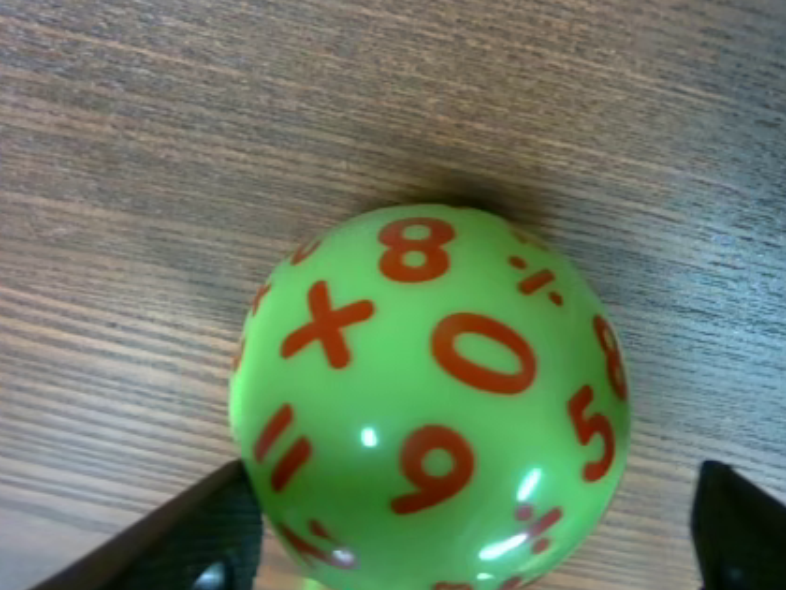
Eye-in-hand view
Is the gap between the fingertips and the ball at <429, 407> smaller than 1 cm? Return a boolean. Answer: False
